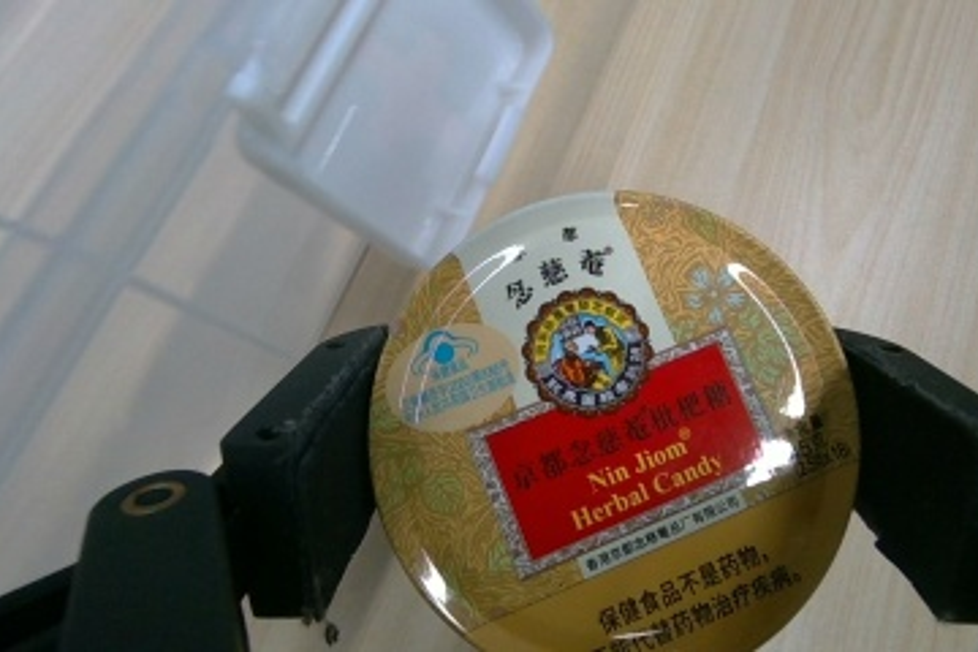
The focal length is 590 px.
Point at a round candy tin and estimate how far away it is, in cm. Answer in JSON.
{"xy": [618, 436], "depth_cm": 7.8}
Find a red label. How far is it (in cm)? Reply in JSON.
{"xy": [593, 468], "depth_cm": 7.7}
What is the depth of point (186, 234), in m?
0.184
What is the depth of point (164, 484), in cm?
6.5
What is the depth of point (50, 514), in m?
0.163
